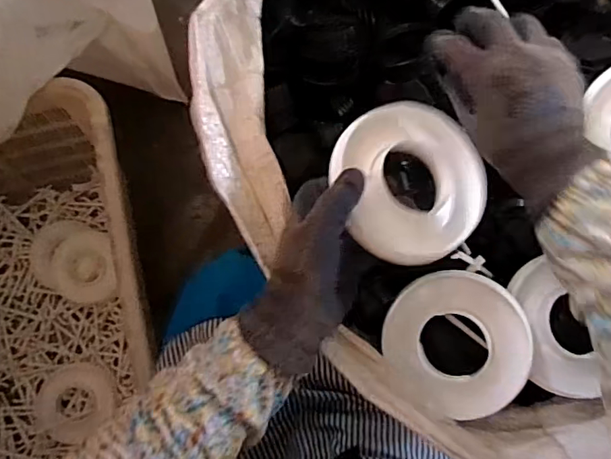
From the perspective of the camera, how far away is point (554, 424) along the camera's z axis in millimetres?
480

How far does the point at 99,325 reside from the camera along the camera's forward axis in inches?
36.43

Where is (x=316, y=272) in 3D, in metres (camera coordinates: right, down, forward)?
(0.008, 0.030, 0.368)

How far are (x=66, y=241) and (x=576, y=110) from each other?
0.849 metres

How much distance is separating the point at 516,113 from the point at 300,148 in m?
0.202

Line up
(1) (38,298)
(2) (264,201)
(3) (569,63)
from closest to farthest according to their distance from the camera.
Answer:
(3) (569,63)
(2) (264,201)
(1) (38,298)

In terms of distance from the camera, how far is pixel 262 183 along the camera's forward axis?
438 millimetres

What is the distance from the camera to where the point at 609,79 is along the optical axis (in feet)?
1.512

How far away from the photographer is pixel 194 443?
0.359 m

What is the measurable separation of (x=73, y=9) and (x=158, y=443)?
2.310ft

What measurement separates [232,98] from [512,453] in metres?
0.386

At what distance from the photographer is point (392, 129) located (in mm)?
434

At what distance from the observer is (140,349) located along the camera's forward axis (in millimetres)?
672

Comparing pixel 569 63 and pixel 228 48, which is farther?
pixel 228 48

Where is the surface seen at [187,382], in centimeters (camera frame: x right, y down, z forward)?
(-8.3, 10.7, 36.6)

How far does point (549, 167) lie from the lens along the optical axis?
0.344m

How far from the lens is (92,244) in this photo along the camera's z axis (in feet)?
3.088

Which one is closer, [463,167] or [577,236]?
[577,236]

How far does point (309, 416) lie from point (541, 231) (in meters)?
0.313

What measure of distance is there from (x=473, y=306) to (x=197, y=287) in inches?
12.48

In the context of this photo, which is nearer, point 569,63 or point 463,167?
point 569,63

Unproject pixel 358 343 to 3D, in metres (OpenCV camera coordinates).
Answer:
(0.046, 0.098, 0.448)

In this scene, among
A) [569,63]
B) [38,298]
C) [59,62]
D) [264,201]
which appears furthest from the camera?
[38,298]
